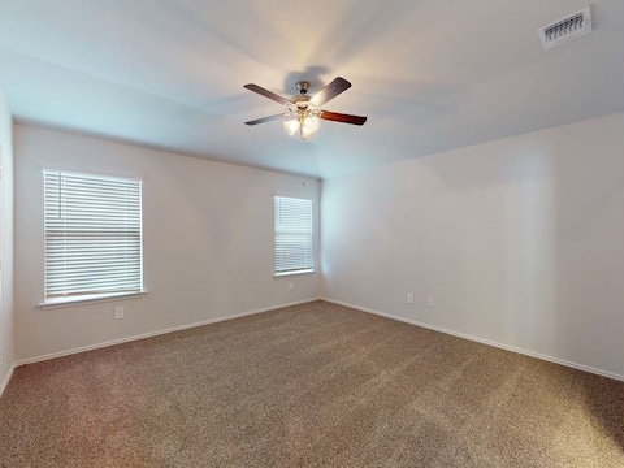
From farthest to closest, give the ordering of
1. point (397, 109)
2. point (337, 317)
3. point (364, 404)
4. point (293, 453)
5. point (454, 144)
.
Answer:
1. point (337, 317)
2. point (454, 144)
3. point (397, 109)
4. point (364, 404)
5. point (293, 453)

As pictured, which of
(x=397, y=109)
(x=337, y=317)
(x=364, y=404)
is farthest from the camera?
(x=337, y=317)

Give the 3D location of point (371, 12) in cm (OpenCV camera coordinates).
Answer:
(32, -121, 162)

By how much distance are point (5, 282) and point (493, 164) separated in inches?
195

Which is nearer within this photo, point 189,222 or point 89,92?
point 89,92

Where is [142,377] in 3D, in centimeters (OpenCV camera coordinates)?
(-152, 128, 265)

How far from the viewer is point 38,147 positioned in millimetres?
2985

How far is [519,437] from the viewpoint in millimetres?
1914

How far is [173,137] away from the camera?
336 centimetres

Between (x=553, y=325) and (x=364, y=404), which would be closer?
(x=364, y=404)

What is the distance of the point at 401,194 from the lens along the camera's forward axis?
4.32 metres

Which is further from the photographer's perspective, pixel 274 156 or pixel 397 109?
pixel 274 156

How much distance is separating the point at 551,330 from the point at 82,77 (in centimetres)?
471

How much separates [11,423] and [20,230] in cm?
180

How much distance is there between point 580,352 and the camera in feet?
9.22

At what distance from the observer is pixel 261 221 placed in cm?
484

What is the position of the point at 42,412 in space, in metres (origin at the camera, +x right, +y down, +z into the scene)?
(-1.95, 1.29, 2.13)

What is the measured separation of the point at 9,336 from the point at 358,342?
3402 mm

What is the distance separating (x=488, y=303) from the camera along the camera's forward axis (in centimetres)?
346

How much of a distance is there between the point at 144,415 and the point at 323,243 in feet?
12.9

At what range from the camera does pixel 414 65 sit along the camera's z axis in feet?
6.84

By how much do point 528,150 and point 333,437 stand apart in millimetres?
3301

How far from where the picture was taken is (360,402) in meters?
2.28
